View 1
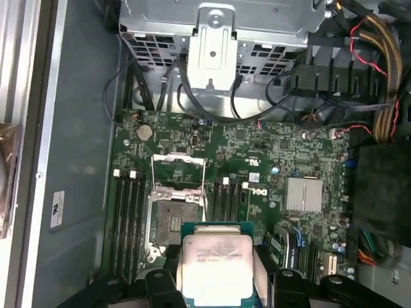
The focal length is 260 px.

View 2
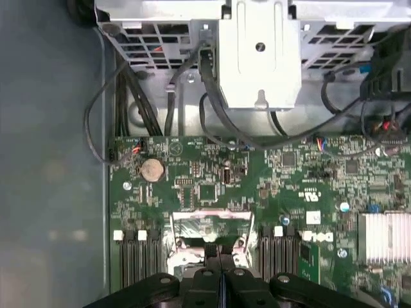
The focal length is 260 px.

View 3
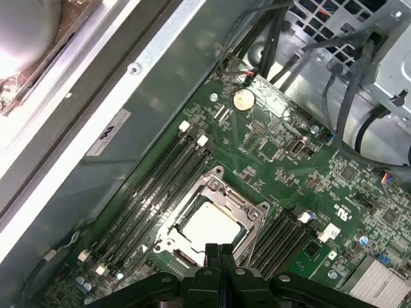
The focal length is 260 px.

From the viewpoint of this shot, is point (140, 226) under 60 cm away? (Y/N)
Y.
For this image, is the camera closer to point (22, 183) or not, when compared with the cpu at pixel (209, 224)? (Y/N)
Y.
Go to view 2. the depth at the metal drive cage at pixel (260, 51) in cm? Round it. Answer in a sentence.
Looking through the camera, the metal drive cage at pixel (260, 51) is about 15 cm away.
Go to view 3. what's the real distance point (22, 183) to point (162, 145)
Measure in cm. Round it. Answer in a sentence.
Measured point to point, point (22, 183) and point (162, 145) are 15 cm apart.
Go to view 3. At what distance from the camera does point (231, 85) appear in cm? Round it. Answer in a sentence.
Seen from the camera, point (231, 85) lies at a depth of 24 cm.
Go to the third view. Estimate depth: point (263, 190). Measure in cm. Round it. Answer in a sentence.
From the lens, point (263, 190) is about 24 cm away.
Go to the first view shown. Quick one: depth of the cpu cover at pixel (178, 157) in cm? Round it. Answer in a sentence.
Measured from the camera, the cpu cover at pixel (178, 157) is 33 cm away.
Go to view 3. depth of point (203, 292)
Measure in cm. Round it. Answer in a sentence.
Measured from the camera, point (203, 292) is 9 cm away.
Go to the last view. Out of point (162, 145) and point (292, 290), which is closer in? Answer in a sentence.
Of point (162, 145) and point (292, 290), nearest the camera position is point (292, 290).
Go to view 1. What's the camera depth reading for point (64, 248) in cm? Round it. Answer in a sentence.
Point (64, 248) appears at a camera distance of 24 cm.
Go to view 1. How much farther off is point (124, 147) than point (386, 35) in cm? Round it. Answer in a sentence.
The front-to-back separation from point (386, 35) back to point (124, 147) is 9 cm.
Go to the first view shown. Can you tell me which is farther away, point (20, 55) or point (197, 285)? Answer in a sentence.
Of point (20, 55) and point (197, 285), the more distant from the viewpoint is point (20, 55).
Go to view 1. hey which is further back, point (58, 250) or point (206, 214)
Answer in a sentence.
Depth comparison of point (58, 250) and point (206, 214): the farther is point (206, 214).
